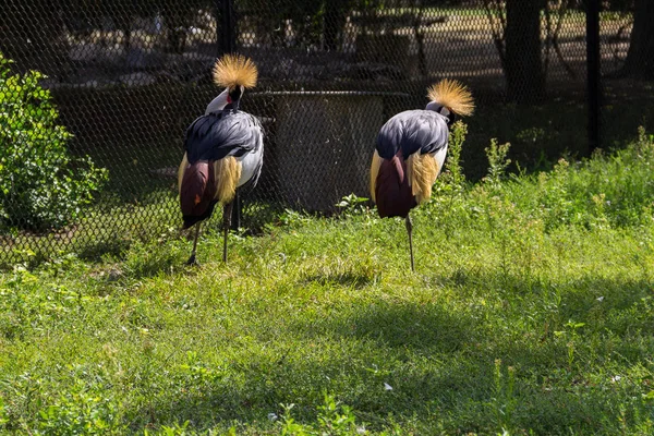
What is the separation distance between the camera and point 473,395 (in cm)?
886

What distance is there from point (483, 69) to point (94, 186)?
6575mm

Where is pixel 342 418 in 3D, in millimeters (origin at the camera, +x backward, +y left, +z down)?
(-7012, -61, 770)

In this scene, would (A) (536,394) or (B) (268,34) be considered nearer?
(A) (536,394)

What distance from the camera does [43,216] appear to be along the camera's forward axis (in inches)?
575

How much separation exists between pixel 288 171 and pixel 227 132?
11.0 ft

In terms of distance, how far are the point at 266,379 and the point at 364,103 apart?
819 centimetres

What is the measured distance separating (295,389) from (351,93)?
26.8 ft

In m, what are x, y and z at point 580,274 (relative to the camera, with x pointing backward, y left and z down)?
(-12.66, -1.76, 0.39)

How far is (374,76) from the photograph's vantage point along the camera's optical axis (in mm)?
17937

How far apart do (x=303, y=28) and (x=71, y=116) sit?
2.81 meters

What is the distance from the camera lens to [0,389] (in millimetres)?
8906

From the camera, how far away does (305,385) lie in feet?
29.8

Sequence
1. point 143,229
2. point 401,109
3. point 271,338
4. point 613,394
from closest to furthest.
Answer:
1. point 613,394
2. point 271,338
3. point 143,229
4. point 401,109

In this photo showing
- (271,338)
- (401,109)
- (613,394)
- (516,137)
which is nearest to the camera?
(613,394)

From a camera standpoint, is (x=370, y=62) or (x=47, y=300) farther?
(x=370, y=62)

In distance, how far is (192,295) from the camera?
12.1m

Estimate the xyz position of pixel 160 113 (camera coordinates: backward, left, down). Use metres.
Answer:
(-18.33, 1.67, -1.05)

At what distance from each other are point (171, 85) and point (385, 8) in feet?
7.38

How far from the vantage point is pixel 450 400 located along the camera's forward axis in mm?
8820

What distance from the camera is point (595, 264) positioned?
13133mm

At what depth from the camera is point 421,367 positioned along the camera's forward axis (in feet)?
31.7

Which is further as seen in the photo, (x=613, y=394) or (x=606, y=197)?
(x=606, y=197)
